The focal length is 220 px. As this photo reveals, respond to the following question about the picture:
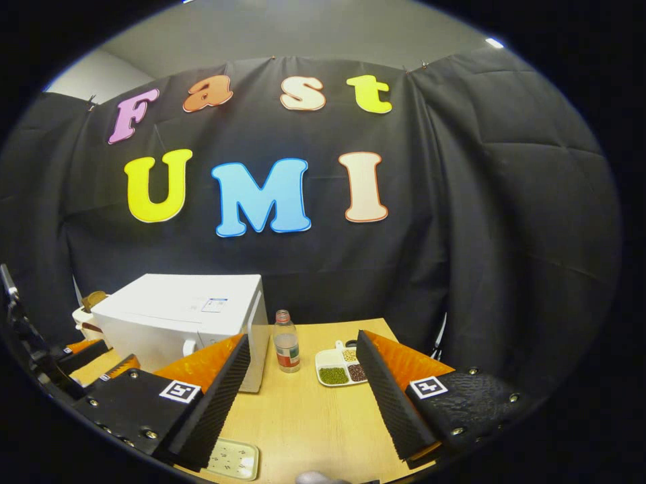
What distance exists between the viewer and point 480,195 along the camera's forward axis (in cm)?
60.4

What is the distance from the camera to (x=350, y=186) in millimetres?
763

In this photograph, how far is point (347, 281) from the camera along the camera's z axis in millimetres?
795

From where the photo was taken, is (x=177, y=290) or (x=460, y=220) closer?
(x=177, y=290)

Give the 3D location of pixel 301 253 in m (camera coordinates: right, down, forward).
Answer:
(-0.076, 0.048, 0.768)

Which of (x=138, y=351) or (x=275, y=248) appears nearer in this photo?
(x=138, y=351)

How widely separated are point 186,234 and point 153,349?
0.517 meters

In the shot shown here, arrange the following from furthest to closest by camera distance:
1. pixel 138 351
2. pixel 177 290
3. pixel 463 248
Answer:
pixel 463 248 → pixel 177 290 → pixel 138 351

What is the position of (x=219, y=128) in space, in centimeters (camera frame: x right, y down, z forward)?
(-38.7, -51.0, 65.4)

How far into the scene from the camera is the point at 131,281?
0.646m

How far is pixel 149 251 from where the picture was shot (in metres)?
0.660

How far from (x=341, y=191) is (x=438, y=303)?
2.113ft

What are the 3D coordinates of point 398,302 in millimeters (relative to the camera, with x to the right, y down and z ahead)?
(313, 275, 815)

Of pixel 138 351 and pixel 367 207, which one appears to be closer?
pixel 138 351

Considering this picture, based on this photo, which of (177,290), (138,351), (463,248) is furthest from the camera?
(463,248)

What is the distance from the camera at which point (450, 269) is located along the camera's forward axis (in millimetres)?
704

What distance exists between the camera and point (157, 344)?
29.5cm

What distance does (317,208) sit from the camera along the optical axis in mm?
758

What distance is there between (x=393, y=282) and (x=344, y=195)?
1.399 ft

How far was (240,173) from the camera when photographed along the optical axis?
70.0 centimetres

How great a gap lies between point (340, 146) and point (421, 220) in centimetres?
44.5

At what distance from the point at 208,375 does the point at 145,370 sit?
0.518 meters

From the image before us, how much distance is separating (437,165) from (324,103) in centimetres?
54.2
